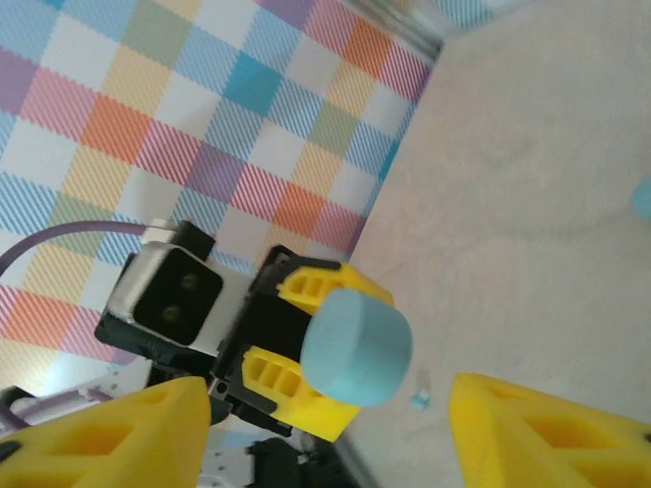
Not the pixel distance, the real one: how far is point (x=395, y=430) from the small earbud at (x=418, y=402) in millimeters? They're about 61 mm apart.
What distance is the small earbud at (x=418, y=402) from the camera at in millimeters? 484 mm.
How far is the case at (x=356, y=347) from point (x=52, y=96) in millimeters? Looks like 714 mm.
